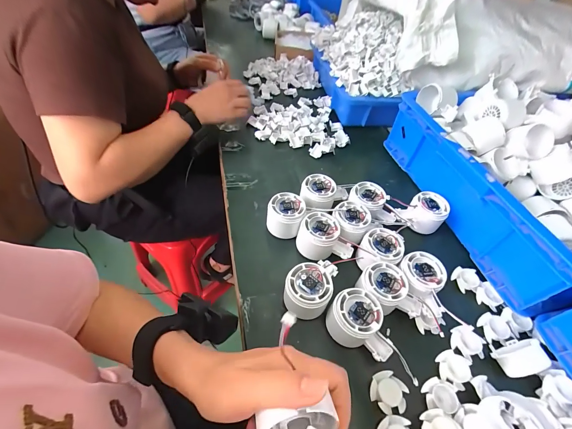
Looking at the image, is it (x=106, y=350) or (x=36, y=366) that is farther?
(x=106, y=350)

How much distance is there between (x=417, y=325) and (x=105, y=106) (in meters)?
0.57

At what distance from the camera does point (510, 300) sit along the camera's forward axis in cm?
39.7

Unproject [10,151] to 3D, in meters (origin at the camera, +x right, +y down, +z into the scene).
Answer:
(-0.905, -0.208, 0.919)

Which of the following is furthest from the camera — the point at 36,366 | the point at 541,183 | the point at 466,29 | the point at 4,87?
the point at 466,29

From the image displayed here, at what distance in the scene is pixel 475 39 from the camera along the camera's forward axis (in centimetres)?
57.4

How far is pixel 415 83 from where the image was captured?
60.2 centimetres

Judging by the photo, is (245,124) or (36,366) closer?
(36,366)

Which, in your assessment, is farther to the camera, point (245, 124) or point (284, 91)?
point (284, 91)

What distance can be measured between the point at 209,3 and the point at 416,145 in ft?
3.09

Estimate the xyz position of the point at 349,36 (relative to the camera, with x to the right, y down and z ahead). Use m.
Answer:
(0.154, -0.436, 0.684)

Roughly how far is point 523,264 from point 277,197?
1.162 ft

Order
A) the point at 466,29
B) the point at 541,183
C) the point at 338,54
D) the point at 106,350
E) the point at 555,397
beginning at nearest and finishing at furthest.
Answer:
the point at 106,350 → the point at 555,397 → the point at 541,183 → the point at 466,29 → the point at 338,54

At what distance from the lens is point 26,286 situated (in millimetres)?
230

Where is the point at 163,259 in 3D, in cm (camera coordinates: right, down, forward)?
(-35.3, 13.1, 80.8)

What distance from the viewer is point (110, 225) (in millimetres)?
656

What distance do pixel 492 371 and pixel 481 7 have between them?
0.69 m

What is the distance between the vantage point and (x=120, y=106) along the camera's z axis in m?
0.47

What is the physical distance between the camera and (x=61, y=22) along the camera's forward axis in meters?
0.38

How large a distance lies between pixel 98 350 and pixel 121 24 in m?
0.54

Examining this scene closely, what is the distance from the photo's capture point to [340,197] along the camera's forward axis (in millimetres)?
480

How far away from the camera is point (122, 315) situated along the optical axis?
281 millimetres

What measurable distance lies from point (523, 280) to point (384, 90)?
1.472 ft
